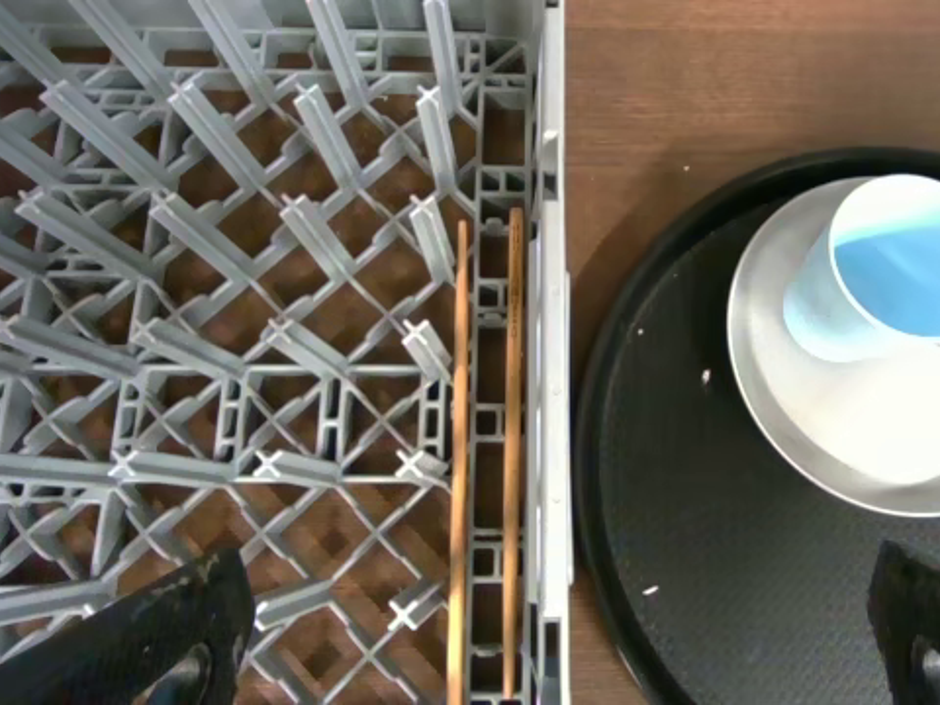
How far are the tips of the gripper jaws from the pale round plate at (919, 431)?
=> 12 inches
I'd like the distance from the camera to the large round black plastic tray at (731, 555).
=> 13 inches
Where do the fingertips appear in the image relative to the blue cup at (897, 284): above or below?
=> below
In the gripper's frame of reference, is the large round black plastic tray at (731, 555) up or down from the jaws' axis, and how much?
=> down by 6 inches
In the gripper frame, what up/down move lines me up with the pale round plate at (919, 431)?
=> down by 5 inches
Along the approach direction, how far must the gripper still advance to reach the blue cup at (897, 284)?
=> 9 inches
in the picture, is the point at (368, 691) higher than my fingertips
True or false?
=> false
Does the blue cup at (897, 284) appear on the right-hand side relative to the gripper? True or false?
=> true
